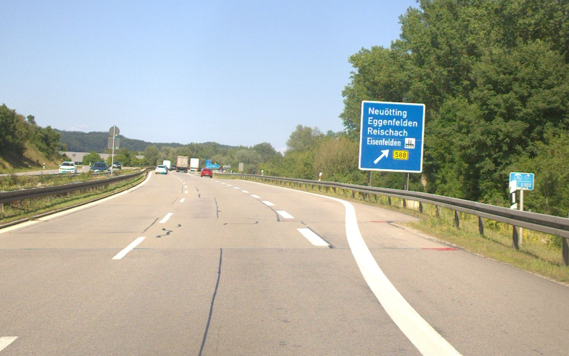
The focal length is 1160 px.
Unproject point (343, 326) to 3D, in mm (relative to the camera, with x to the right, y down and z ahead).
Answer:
(569, 1418, 11221)

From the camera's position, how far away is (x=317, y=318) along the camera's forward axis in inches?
463

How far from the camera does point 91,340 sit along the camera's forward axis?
10.2m

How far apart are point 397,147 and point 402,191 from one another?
62.7 ft

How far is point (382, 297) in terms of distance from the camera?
1373 centimetres

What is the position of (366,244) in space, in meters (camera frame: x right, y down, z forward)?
(1.61, 1.30, 22.81)

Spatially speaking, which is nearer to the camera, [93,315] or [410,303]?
[93,315]

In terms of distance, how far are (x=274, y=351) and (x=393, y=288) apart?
5.16 m

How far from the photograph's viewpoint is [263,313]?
12.1 m

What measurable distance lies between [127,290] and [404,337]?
4.89 meters

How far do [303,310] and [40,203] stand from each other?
26640mm

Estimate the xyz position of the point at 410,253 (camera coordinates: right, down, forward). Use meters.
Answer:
(2.20, 1.30, 20.31)

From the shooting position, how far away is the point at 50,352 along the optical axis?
963 centimetres

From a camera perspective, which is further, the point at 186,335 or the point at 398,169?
the point at 398,169

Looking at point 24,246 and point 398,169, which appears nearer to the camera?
point 24,246

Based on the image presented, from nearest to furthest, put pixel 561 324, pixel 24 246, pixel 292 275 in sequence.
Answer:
1. pixel 561 324
2. pixel 292 275
3. pixel 24 246

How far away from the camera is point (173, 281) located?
613 inches

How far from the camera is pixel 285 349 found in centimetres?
977

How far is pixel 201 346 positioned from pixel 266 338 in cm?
67

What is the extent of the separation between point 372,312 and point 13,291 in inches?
188

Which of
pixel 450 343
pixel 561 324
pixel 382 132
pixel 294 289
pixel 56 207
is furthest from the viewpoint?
pixel 382 132

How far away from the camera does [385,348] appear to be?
9.98m

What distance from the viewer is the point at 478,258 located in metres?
19.4
